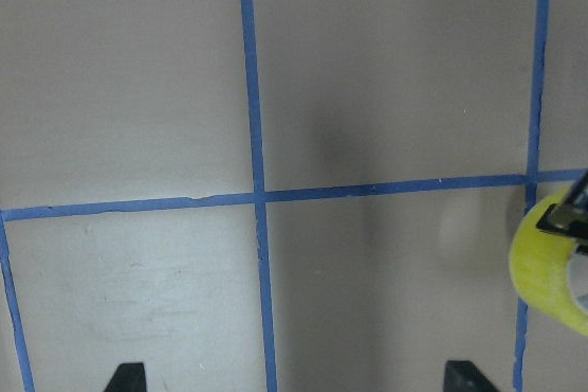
L/R offset to the tape seen at [539, 256]: 19 cm to the right.
the tape seen at [539, 256] distance along gripper axis: 20 cm.
